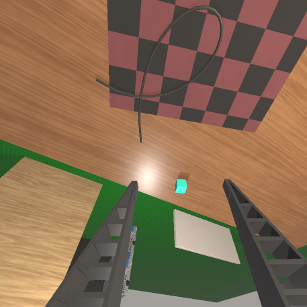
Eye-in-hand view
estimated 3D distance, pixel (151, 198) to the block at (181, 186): 131 cm
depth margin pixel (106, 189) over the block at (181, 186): 120 cm
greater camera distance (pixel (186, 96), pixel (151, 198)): pixel (151, 198)
